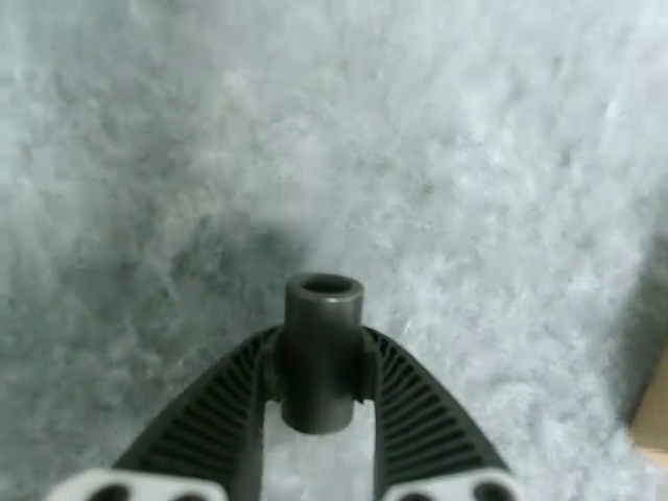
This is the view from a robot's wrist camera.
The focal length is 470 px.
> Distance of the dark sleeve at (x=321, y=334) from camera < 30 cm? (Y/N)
Y
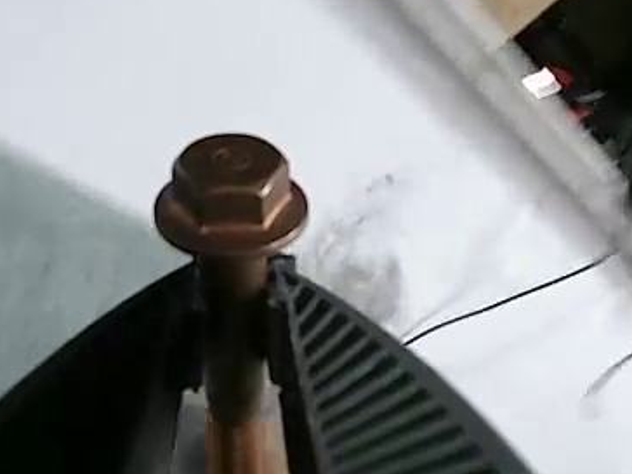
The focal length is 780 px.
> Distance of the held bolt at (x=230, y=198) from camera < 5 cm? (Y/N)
N
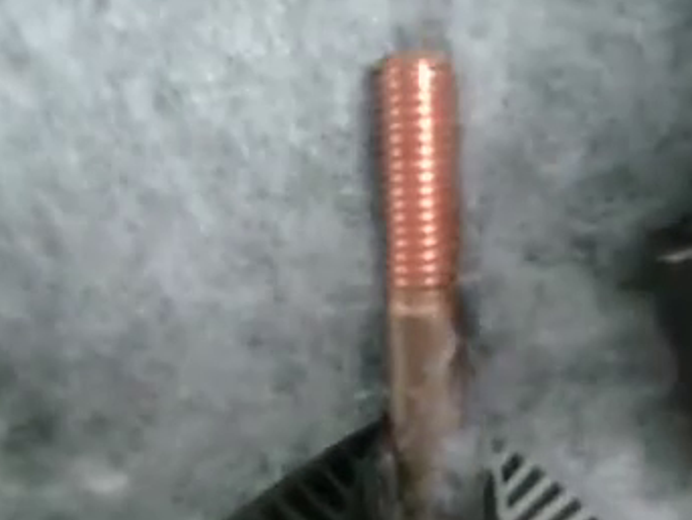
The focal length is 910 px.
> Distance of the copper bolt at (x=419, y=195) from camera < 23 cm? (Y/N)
Y
